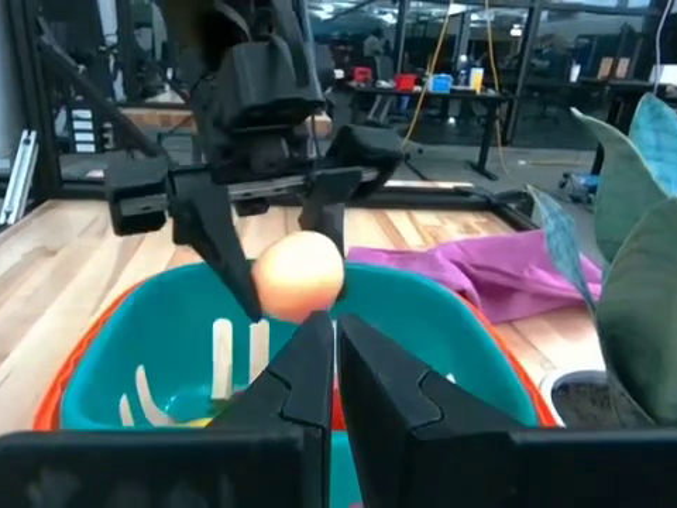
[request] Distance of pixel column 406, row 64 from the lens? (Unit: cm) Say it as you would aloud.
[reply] four hundred twelve centimetres
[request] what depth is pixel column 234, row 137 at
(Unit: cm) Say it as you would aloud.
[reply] twenty-seven centimetres
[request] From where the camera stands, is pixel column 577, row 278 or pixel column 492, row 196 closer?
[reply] pixel column 577, row 278
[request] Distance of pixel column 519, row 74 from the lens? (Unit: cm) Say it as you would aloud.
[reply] four hundred four centimetres
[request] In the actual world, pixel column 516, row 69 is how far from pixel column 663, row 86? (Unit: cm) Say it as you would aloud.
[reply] one hundred seven centimetres
